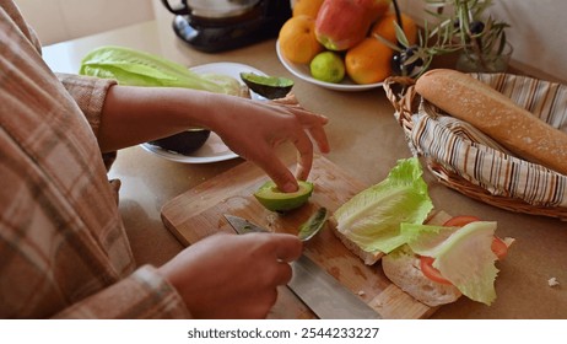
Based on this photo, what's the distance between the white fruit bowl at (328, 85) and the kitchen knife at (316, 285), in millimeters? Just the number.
449
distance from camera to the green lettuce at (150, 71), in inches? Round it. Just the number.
49
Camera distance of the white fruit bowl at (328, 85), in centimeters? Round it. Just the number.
132
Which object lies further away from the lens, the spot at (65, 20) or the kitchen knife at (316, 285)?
spot at (65, 20)
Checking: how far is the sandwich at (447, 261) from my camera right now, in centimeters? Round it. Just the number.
95
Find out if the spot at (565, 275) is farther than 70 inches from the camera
no
